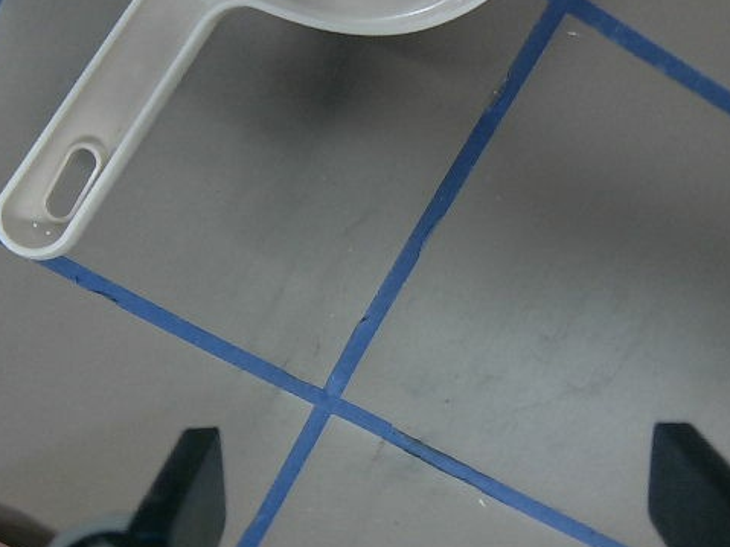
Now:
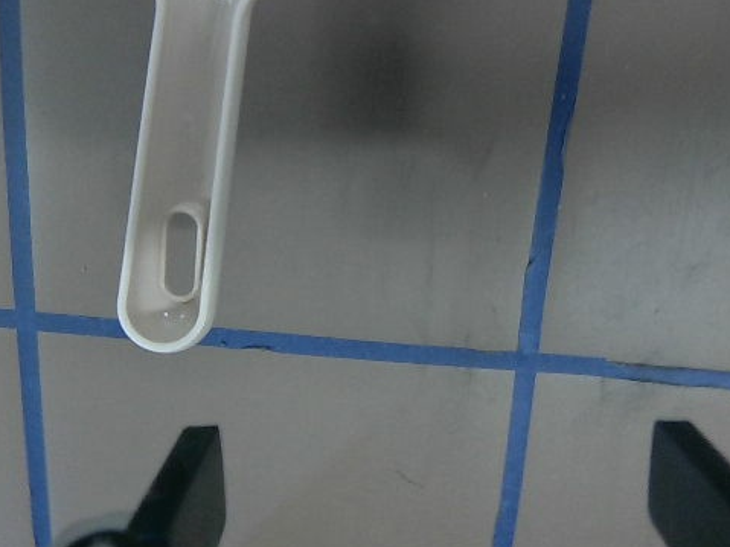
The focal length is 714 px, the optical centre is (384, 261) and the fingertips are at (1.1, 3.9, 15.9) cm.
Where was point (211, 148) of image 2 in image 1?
[137, 109]
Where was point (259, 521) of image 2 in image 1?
[35, 451]
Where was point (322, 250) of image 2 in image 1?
[196, 236]
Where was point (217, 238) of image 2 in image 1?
[107, 181]
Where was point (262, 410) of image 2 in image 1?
[84, 351]
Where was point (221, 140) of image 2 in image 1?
[147, 106]
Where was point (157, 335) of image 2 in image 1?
[19, 239]
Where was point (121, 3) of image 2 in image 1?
out of view
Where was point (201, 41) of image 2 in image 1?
[169, 21]
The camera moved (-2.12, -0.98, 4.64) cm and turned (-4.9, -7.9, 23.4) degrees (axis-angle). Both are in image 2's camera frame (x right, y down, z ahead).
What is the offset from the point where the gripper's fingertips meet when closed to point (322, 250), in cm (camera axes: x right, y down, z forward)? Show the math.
In image 1: (196, 236)
Lens distortion: small
Without the rotation = (196, 236) rotated by (4.9, 7.9, -23.4) degrees = (289, 233)
Shift in x = 289 - 322 = -33 px
Pixels from centre = 289 - 384 = -95 px
Depth = (focal length · move right - pixels from centre · move ahead) / shift = (714 · (-2.12) - (-95) · 4.64) / (-33) = (-1513.68 - (-440.8)) / (-33) = -1072.88 / (-33) = 32.5 cm
Right of the camera = (x - centre x) · depth / focal length = (322 - 384) · 32.5 / 714 = -2.8 cm
Down from the camera = (y - centre y) · depth / focal length = (250 - 261) · 32.5 / 714 = -0.5 cm
Offset = (right, down, depth) - fingertips = (-2.8, -0.5, 32.5) - (1.1, 3.9, 15.9) = (-3.9, -4.4, 16.6) cm
Between the fingers? no
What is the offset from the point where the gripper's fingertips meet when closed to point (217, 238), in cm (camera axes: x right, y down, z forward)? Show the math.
In image 1: (107, 181)
Lens distortion: small
Without the rotation = (107, 181) rotated by (4.9, 7.9, -23.4) degrees = (191, 219)
Shift in x = 191 - 217 = -26 px
Pixels from centre = 191 - 384 = -193 px
Depth = (focal length · move right - pixels from centre · move ahead) / shift = (714 · (-2.12) - (-193) · 4.64) / (-26) = (-1513.68 - (-895.52)) / (-26) = -618.16 / (-26) = 23.8 cm
Right of the camera = (x - centre x) · depth / focal length = (217 - 384) · 23.8 / 714 = -5.6 cm
Down from the camera = (y - centre y) · depth / focal length = (238 - 261) · 23.8 / 714 = -0.8 cm
Offset = (right, down, depth) - fingertips = (-5.6, -0.8, 23.8) - (1.1, 3.9, 15.9) = (-6.7, -4.7, 7.9) cm
Between the fingers? no
